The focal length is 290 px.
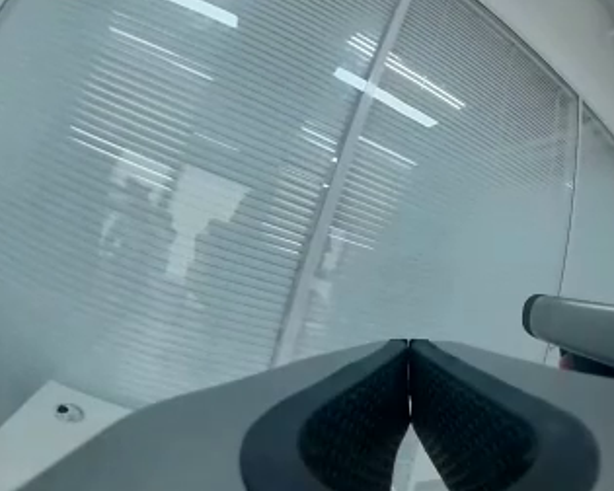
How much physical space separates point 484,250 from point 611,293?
1069 millimetres

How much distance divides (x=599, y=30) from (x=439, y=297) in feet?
6.91

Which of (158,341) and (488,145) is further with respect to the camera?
(488,145)

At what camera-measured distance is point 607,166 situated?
999mm

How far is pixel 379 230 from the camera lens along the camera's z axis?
0.77 metres

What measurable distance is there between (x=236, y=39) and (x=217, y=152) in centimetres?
29.9

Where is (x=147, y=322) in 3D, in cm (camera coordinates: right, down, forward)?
(-36.7, 17.8, 68.0)

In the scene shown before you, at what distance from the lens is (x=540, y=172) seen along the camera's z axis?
883mm

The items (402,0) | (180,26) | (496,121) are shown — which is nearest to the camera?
(180,26)

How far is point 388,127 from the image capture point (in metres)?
0.75

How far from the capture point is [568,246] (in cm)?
93.3

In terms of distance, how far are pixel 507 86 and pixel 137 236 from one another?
1.27m

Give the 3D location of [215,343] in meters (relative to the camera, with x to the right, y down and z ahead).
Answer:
(-0.220, 0.232, 0.718)

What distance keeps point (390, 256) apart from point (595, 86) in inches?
63.32

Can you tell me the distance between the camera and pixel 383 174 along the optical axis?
2.493ft

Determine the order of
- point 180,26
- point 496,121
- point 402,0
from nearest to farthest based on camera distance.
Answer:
point 180,26
point 402,0
point 496,121

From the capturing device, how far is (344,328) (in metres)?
0.77

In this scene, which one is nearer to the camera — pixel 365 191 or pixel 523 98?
pixel 365 191

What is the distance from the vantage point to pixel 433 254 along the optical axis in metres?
0.81

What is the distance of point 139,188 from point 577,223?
1.59m

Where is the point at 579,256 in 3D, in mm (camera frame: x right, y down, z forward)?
(1196, 96, 957)

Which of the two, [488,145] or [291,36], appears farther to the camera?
[488,145]

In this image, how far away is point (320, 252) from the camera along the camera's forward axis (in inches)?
28.38
